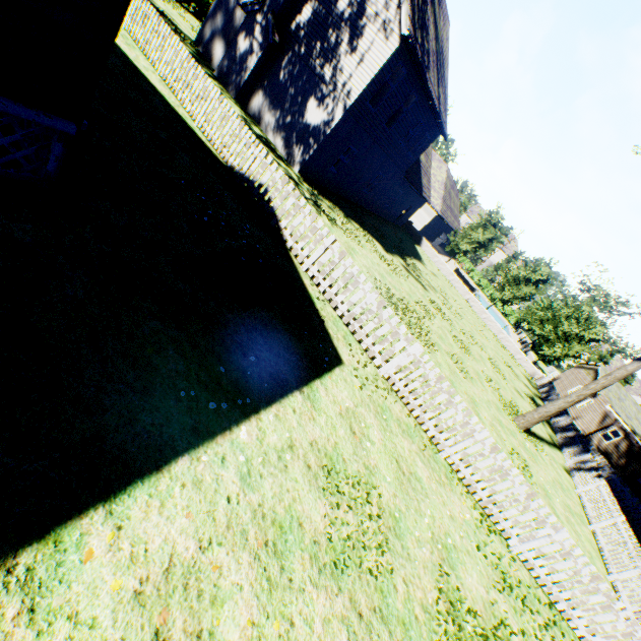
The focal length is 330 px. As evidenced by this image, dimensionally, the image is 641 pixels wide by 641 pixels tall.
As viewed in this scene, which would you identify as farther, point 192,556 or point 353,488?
point 353,488

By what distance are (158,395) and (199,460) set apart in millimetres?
906

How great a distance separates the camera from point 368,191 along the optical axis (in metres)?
22.6

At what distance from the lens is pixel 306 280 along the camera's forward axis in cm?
888

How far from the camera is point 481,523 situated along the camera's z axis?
7220mm

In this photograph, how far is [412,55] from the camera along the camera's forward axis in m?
13.6

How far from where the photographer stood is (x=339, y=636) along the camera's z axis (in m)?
3.59

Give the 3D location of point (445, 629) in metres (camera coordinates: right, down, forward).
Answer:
(1.79, 4.43, 4.64)

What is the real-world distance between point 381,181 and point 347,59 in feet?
29.2

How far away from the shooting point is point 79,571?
8.31ft

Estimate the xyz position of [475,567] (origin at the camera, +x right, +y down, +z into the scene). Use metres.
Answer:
(2.94, 4.68, 6.13)

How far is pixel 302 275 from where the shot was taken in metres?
8.90

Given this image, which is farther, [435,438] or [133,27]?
[133,27]

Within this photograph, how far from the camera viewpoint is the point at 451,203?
4713cm

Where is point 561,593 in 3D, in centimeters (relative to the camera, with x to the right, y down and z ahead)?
(526, 597, 706)

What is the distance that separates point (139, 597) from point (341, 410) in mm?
4096

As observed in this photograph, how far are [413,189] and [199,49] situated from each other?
55.5ft

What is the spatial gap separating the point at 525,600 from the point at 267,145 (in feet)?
58.4

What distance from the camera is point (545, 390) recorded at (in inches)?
1092

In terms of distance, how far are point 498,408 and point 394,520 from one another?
11.7 m

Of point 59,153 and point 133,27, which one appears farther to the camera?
point 133,27

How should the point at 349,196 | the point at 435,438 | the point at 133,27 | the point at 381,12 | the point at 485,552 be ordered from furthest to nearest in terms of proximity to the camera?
the point at 349,196, the point at 381,12, the point at 133,27, the point at 435,438, the point at 485,552

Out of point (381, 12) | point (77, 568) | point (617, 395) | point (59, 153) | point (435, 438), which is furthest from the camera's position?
point (617, 395)
